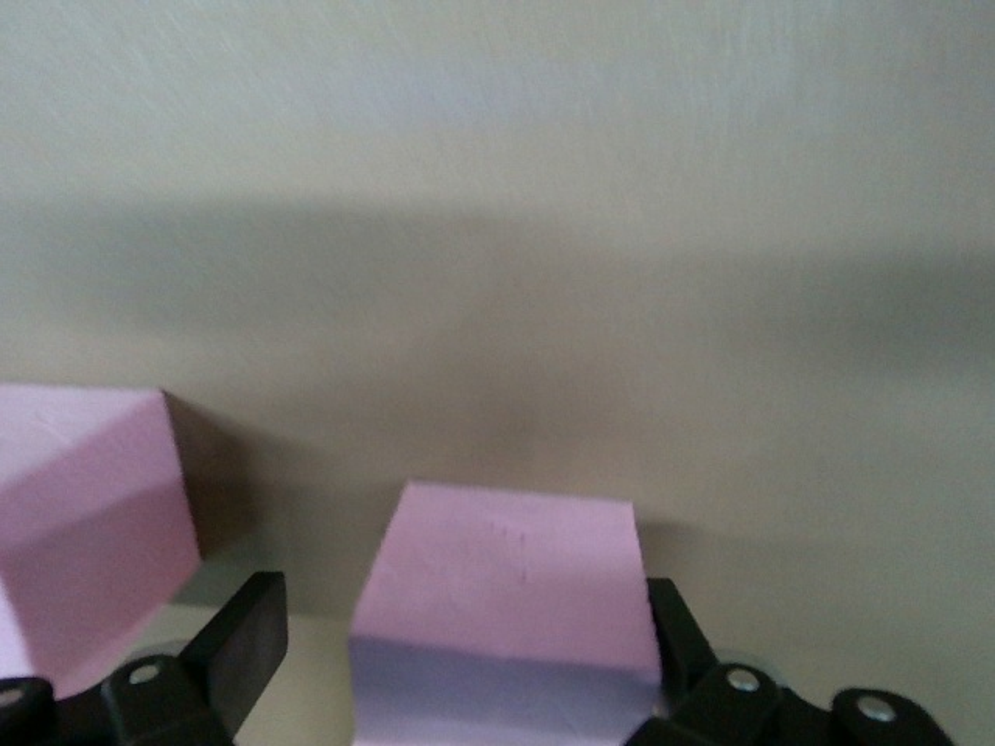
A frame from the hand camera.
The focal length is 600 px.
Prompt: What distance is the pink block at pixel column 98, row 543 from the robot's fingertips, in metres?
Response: About 0.092 metres.

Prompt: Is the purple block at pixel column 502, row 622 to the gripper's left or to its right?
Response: Right.

